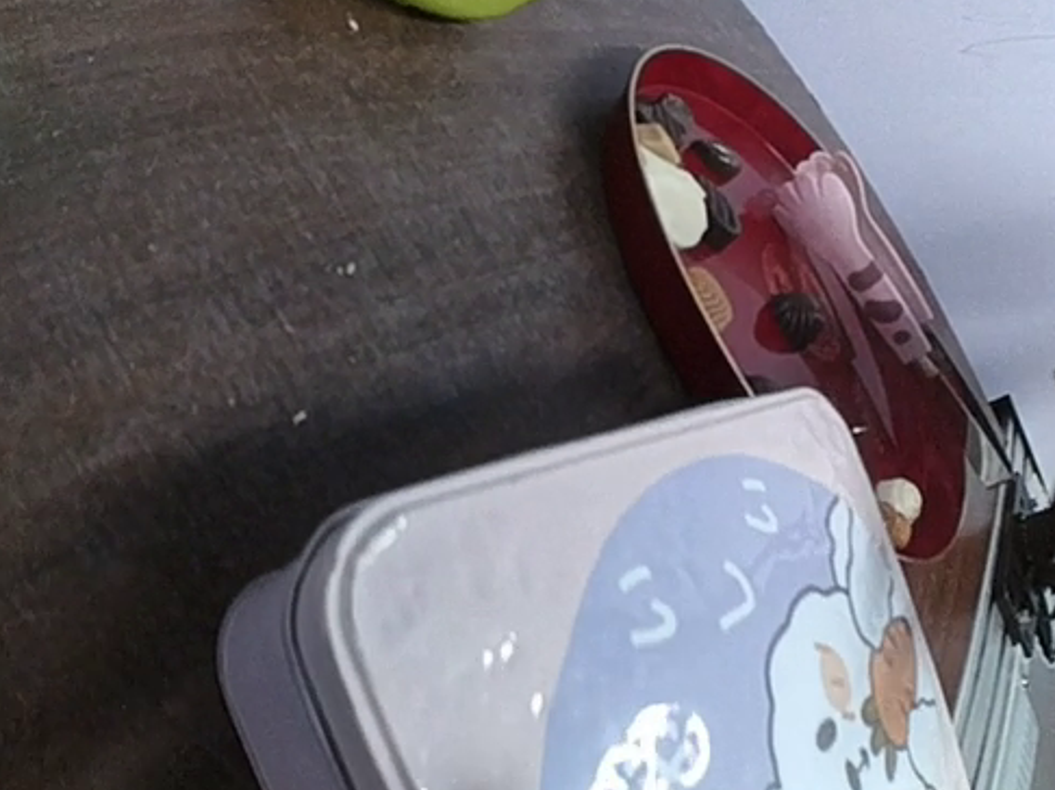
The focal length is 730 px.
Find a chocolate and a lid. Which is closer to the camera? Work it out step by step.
Chocolate: at (799, 315), depth ≈ 33.0 cm
Lid: at (645, 639), depth ≈ 12.5 cm
Comparison: 12.5 < 33.0
Answer: lid
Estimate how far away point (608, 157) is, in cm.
28.0
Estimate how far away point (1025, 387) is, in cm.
63.8
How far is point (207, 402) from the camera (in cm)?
15.0
